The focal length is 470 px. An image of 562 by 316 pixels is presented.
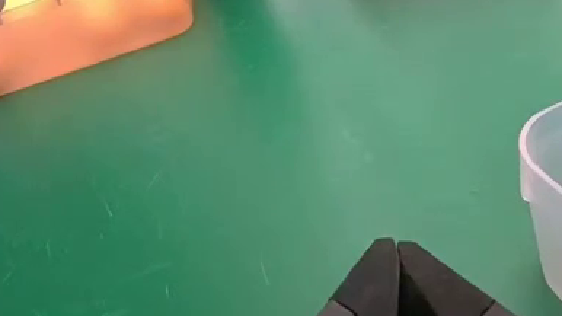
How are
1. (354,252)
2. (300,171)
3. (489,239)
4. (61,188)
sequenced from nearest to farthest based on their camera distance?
(489,239)
(354,252)
(300,171)
(61,188)

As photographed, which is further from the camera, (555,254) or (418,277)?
(555,254)

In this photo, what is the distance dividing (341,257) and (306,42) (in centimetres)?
21.4

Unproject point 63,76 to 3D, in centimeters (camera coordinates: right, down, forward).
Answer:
(-20.0, -7.6, 47.8)

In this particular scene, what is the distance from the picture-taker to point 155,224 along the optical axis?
27.3cm

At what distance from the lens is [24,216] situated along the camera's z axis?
0.322 meters

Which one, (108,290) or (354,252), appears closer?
(354,252)

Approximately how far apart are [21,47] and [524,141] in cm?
44.1

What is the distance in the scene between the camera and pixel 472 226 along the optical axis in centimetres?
19.9

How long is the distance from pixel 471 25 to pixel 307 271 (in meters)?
0.219

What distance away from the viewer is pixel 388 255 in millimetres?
92

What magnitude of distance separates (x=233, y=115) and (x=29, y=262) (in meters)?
0.147

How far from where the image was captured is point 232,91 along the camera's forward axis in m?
0.358

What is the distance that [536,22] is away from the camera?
299 millimetres

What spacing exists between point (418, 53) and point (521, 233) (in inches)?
6.50

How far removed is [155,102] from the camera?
1.254 ft

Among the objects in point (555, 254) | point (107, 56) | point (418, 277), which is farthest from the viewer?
point (107, 56)

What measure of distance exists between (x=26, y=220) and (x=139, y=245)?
0.097 meters

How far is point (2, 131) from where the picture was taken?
1.402ft

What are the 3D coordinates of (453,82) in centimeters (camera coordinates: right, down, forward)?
(10.6, -4.7, 28.0)

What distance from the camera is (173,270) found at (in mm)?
242

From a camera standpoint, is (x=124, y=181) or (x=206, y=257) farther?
(x=124, y=181)

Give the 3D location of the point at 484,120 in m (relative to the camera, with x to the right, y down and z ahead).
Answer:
(0.111, -0.021, 0.246)
